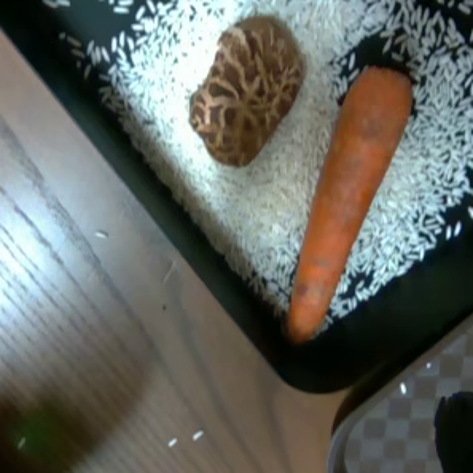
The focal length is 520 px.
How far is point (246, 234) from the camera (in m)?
0.260
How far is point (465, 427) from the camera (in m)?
0.088
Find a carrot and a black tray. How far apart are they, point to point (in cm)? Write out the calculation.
Carrot: pixel (379, 101), depth: about 22.0 cm
Black tray: pixel (373, 341), depth: about 26.2 cm
Difference across the image: about 11.1 cm
Depth difference = 26.2 - 22.0 = 4.2 cm
Distance = sqrt(difference across the image^2 + depth difference^2) = sqrt(11.1^2 + 4.2^2) = 11.9 cm
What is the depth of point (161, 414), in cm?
28.5
